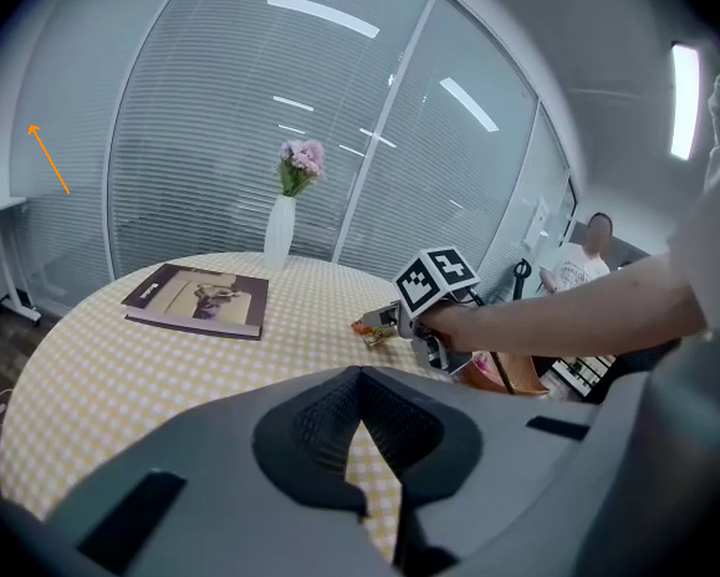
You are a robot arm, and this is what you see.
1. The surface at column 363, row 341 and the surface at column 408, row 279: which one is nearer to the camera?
surface at column 408, row 279
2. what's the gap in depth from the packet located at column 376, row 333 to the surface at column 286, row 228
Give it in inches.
3.5
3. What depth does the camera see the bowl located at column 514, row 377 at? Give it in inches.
13.3
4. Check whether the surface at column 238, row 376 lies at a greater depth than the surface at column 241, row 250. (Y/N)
N
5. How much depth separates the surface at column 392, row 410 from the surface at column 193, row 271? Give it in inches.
9.2
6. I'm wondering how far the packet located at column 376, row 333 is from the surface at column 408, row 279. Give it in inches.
6.8
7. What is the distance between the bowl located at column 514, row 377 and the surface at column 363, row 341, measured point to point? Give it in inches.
14.1
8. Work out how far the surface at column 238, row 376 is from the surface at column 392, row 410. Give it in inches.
9.2
